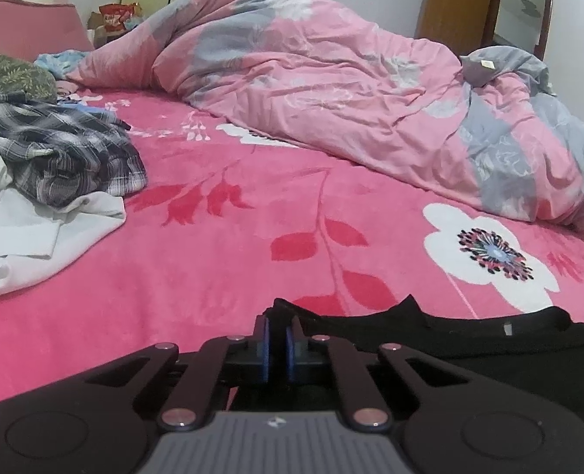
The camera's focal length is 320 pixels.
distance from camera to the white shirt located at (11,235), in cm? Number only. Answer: 18.4
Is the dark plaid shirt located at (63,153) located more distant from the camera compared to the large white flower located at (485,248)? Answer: No
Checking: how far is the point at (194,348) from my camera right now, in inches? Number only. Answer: 6.9
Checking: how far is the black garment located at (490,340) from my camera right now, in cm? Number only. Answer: 21.3
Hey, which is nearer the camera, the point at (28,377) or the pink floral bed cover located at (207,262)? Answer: point at (28,377)
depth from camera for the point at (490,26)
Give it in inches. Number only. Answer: 75.9
